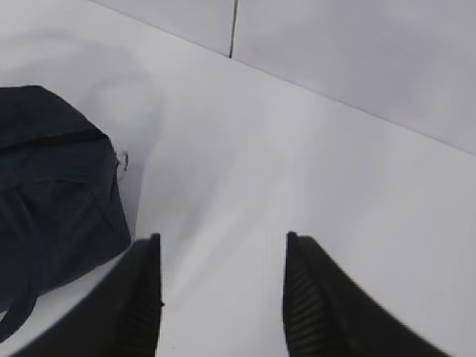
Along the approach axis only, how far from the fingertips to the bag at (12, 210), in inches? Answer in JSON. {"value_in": 7.9}
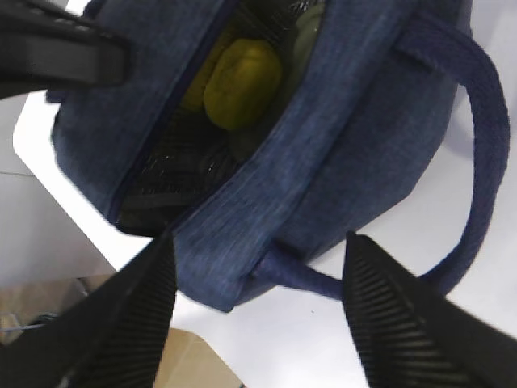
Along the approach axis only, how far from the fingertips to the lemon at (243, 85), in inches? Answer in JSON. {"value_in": 7.0}
